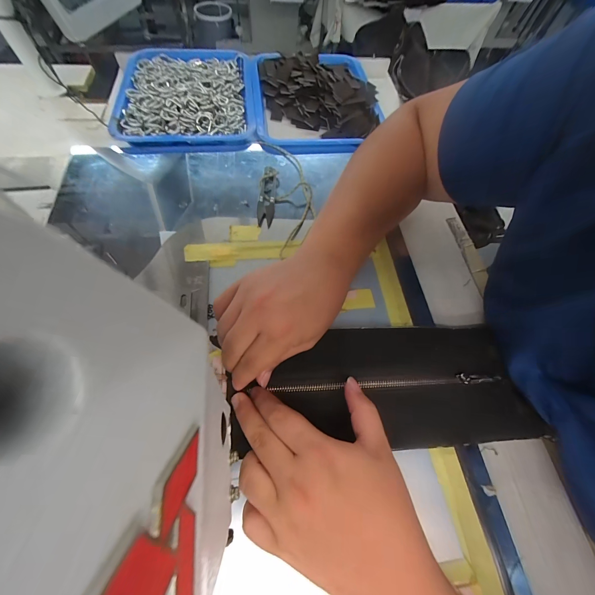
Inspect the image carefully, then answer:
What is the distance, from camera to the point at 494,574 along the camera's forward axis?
210mm

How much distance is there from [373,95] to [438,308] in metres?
0.41

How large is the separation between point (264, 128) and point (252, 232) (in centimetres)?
22.0

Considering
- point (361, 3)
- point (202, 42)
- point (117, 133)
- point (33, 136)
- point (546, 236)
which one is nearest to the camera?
point (546, 236)

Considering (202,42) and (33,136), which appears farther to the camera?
(202,42)

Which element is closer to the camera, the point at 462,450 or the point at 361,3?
the point at 462,450

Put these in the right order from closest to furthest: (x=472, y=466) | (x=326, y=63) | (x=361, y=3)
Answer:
(x=472, y=466) → (x=326, y=63) → (x=361, y=3)

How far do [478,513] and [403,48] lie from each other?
2.716 feet

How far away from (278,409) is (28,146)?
579 millimetres

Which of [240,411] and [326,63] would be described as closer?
[240,411]

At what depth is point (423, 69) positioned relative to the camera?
0.66m

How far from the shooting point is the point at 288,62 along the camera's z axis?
51.4 cm

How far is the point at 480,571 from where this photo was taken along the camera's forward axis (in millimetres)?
211

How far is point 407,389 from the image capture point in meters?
0.26

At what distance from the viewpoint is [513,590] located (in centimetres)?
21.1

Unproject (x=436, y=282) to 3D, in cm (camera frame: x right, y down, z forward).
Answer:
(18.6, -2.0, 35.3)

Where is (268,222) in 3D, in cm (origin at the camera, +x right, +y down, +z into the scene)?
(-3.9, -10.0, 35.1)

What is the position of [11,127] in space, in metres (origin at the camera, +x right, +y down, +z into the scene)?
(-0.471, -0.280, 0.434)

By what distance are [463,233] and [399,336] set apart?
222mm

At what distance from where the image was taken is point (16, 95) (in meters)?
0.46

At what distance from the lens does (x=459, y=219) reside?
1.314 ft

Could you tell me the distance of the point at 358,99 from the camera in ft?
1.54

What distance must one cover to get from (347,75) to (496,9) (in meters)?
1.87
